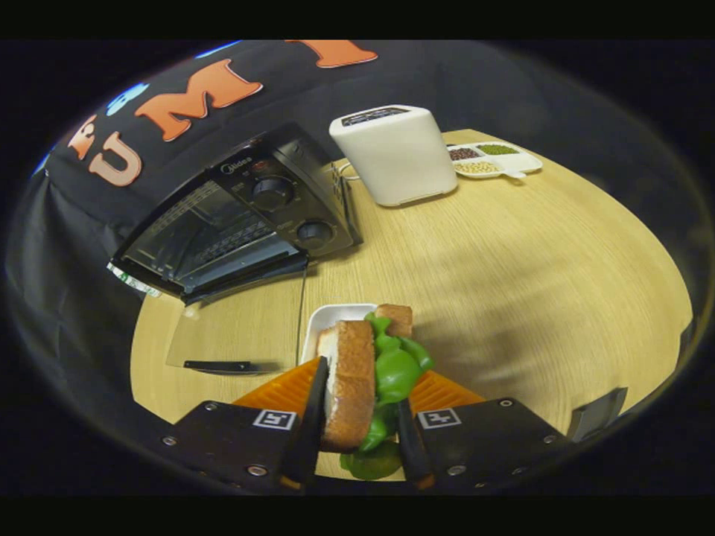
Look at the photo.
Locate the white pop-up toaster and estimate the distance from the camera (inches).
(398, 152), 10 inches
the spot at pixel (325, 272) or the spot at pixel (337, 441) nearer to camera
the spot at pixel (337, 441)
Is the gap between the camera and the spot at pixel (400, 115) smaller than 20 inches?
yep
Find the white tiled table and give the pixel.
I can't see the white tiled table here.
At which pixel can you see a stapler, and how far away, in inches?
I don't see the stapler anywhere in the frame.
